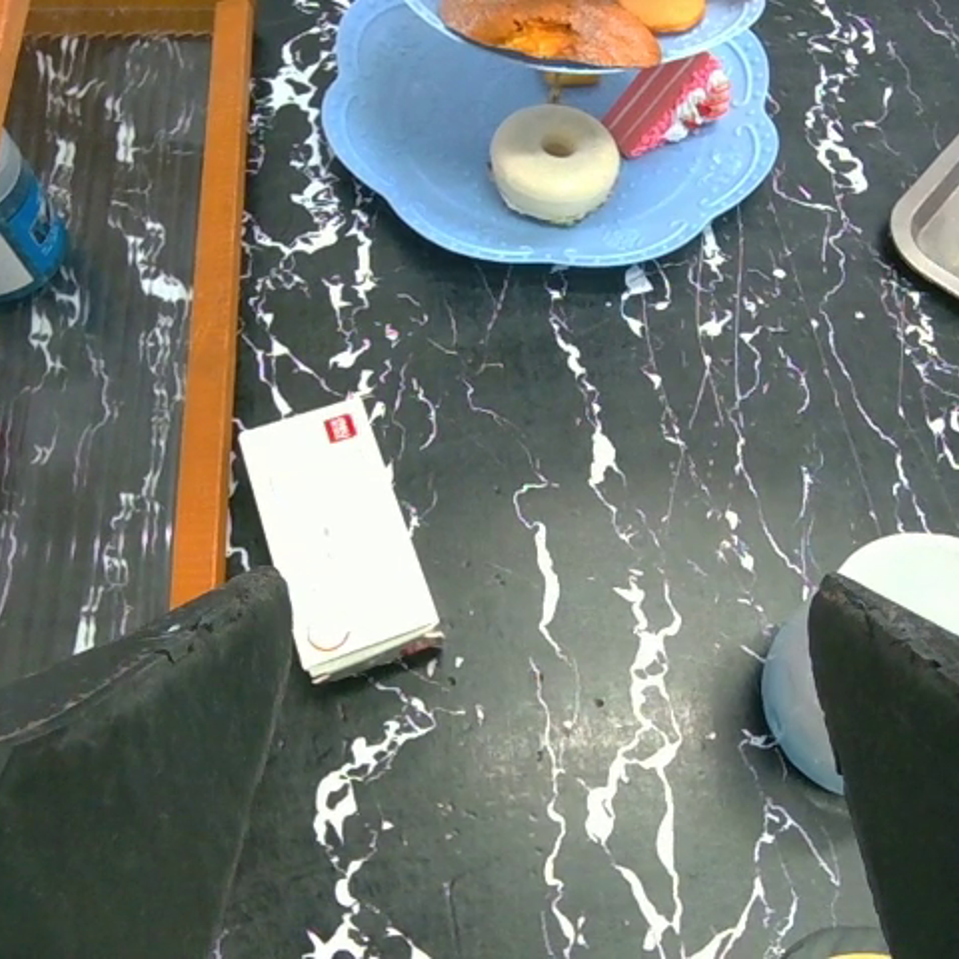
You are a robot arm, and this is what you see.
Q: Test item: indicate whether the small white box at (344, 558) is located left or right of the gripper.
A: Left
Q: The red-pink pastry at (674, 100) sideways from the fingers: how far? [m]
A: 0.065 m to the right
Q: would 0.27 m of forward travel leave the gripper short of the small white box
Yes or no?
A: No
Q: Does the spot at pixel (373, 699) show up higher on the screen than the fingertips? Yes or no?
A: No
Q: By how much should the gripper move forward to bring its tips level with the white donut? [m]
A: 0.355 m
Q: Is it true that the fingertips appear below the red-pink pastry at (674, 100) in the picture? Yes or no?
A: Yes
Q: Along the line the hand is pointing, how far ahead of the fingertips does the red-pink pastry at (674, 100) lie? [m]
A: 0.393 m
